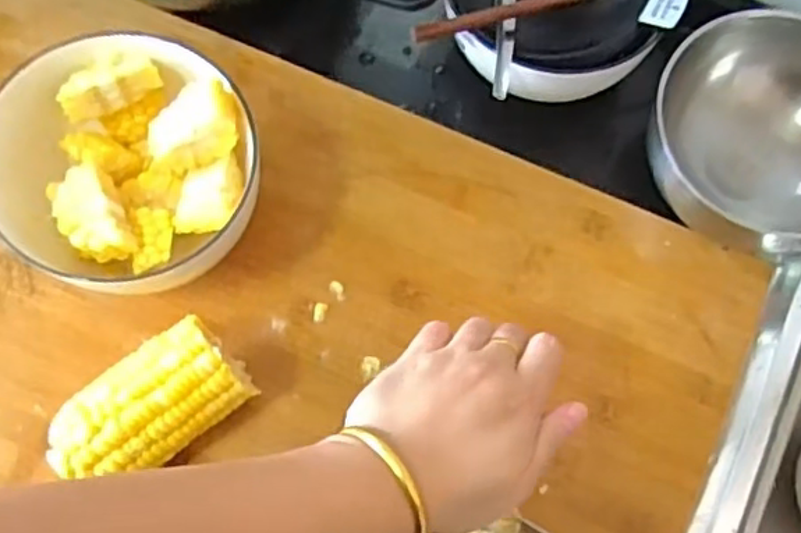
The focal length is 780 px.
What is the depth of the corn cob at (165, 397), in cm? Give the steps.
Edge pixels: (55, 477), (222, 350)
Physical size ≈ 11.8 cm
Apparent size = √((222 − 55)² + (477 − 350)²) = 210 px
Depth = focal length × physical size ÷ apparent size = 780 × 11.8 ÷ 210 = 43.8 cm
